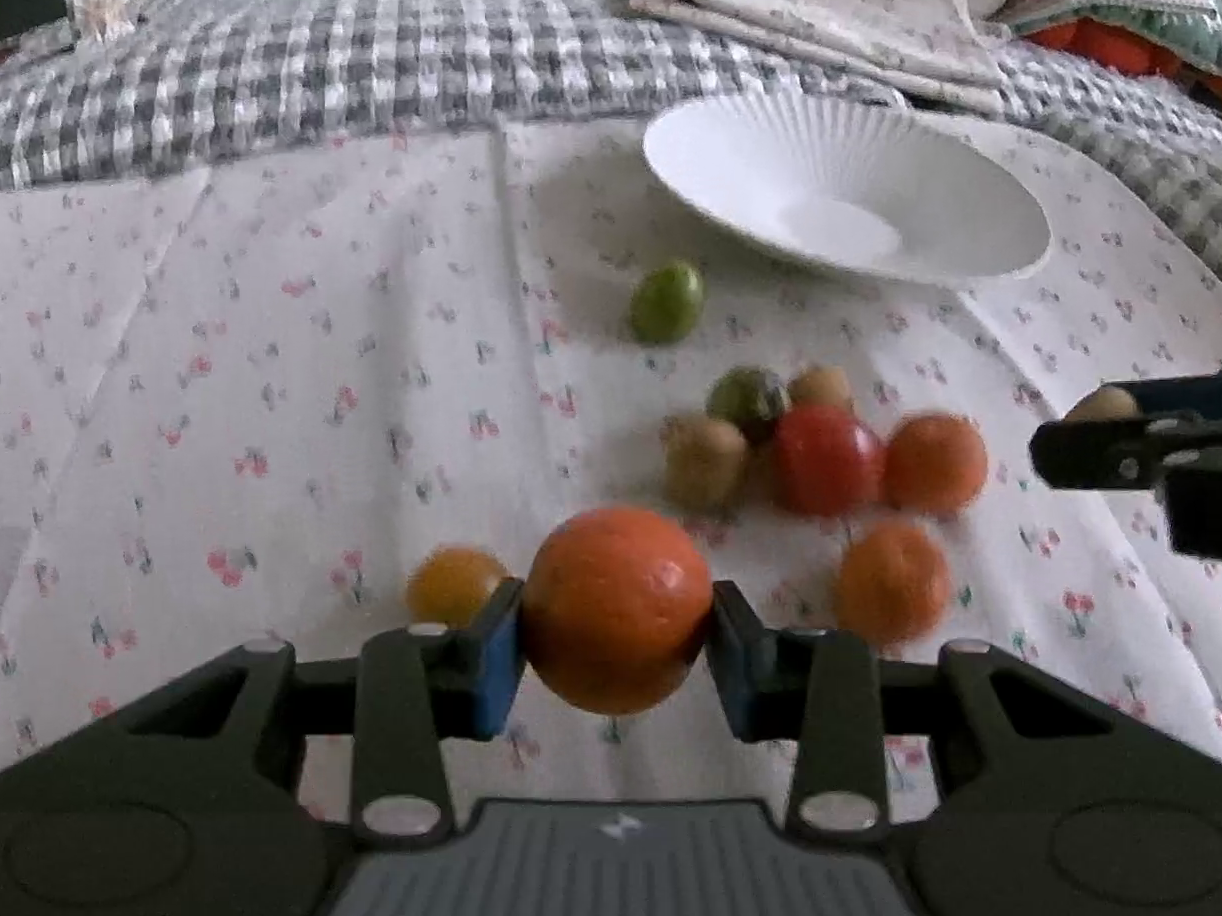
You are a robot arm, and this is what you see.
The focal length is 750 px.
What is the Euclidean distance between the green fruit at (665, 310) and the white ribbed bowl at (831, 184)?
7.2 inches.
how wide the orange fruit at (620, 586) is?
1.3 inches.
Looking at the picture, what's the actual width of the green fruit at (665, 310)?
1.1 inches.
